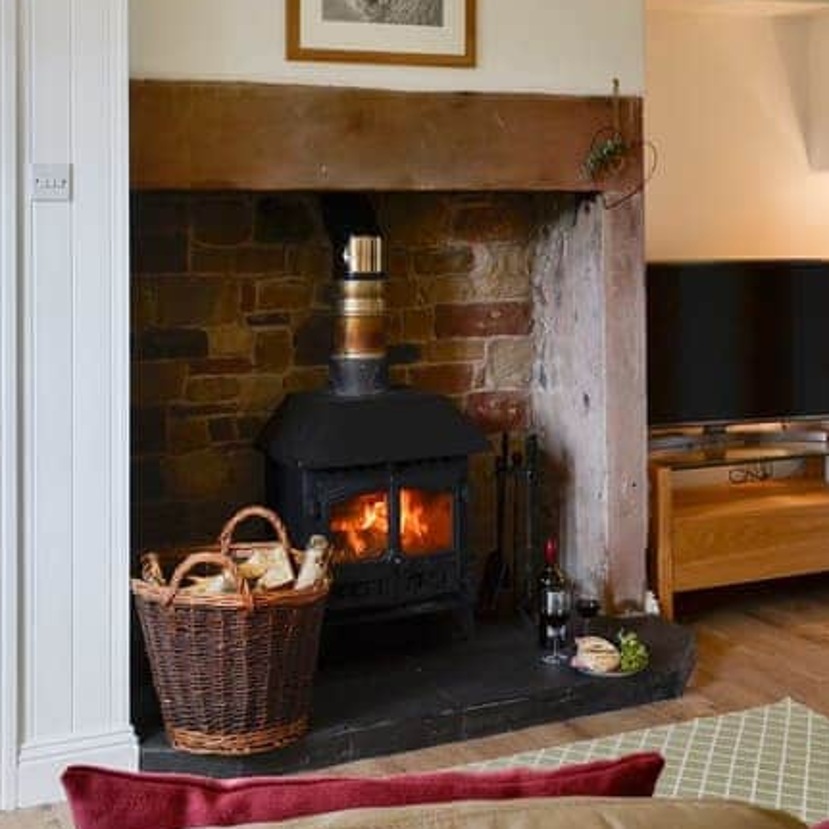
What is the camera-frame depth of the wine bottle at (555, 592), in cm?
421.9
